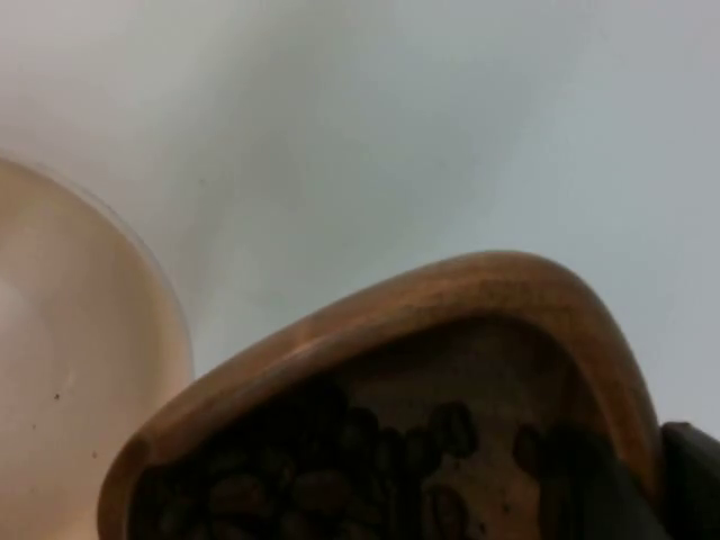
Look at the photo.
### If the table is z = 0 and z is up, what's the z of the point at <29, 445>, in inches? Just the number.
0.0

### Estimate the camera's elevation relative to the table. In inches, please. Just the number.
12.6

